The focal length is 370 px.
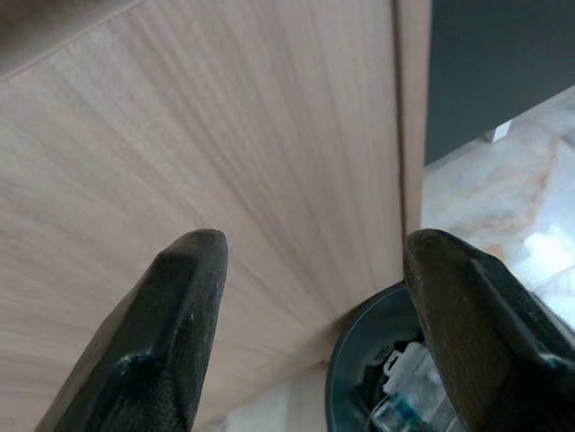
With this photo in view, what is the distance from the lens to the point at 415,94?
218mm

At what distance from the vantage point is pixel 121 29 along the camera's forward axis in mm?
124

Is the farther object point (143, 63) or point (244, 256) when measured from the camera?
point (244, 256)

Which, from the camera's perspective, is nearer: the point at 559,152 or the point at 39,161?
the point at 39,161

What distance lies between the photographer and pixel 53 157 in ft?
0.483

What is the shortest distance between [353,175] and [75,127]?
17.2cm

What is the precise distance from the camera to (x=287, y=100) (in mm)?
179

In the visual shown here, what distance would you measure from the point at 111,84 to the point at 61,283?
130 mm

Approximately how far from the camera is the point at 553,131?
2.762 ft

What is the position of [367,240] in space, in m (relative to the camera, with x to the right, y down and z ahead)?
(0.080, 0.029, 0.352)

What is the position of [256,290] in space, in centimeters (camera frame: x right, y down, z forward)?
(-2.6, 7.2, 32.7)

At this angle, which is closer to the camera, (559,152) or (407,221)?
(407,221)

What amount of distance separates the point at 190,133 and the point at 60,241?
8.8 cm

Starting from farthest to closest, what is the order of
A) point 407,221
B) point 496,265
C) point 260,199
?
point 407,221 > point 260,199 > point 496,265

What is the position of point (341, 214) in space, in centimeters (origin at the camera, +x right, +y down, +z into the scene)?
(4.5, 0.3, 29.2)

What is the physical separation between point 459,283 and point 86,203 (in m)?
0.164

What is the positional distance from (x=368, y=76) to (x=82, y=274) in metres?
0.194

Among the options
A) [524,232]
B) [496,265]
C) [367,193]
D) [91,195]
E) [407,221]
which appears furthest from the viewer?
[524,232]

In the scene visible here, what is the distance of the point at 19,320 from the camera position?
21.6cm

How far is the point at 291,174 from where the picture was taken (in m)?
0.223

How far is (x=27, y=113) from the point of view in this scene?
0.428 ft

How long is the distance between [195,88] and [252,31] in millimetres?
33

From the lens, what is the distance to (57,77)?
0.413 feet
